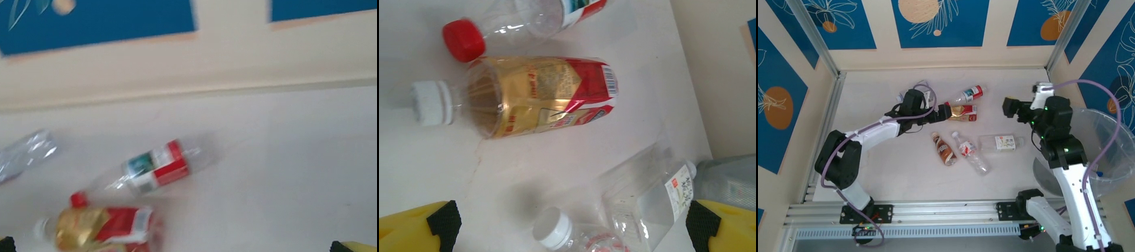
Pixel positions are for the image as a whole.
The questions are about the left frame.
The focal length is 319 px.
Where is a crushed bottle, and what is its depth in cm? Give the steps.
Pixel: (7, 159)
Opposite edges: (3, 148), (17, 176)
Size in pixels = sqrt((17 - 3)**2 + (176 - 148)**2) = 31 px
Physical size ~ 5.8 cm
Depth = focal length * physical size / size in pixels = 319 * 5.8 / 31 = 59.7 cm
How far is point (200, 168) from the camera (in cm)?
52.5
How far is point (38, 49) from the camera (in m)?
0.64
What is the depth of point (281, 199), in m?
0.46
